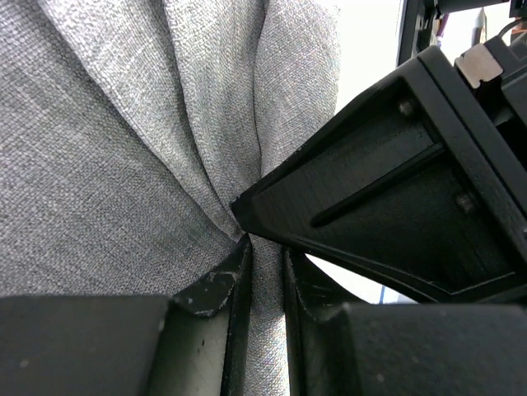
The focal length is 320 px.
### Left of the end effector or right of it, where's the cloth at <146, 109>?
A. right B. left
B

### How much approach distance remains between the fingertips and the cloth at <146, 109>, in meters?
0.009 meters

